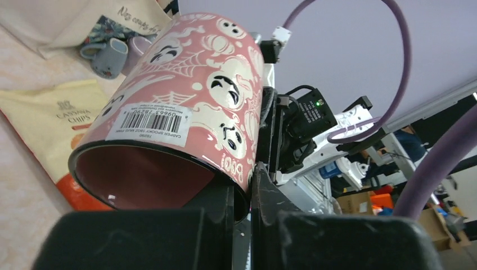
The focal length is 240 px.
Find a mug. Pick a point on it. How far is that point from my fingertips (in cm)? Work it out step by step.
Where the fingertips would meet: at (242, 166), depth ≈ 14.9 cm
Mug: at (106, 54), depth ≈ 57.1 cm
Forward = object depth − fingertip depth = 57.1 − 14.9 = 42.2 cm
Right of the fingertips ≈ -32.2 cm
Down from the fingertips ≈ -20.9 cm
Distance = √(forward² + right² + down²) = √(42.2² + (-32.2)² + (-20.9)²) = 57.0 cm
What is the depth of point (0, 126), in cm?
40.8
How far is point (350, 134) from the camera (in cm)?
45.9
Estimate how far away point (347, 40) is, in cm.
74.1
